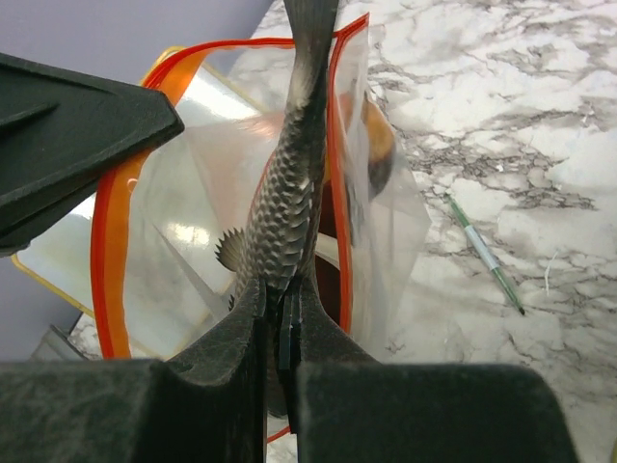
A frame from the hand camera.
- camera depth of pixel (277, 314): 11.9cm.
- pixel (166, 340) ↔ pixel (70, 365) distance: 46.1cm.
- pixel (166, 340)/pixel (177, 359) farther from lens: Pixel (166, 340).
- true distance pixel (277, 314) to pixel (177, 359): 4.4cm.
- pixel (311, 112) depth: 11.5cm.
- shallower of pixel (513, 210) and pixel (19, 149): Pixel (19, 149).
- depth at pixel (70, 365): 3.4cm.
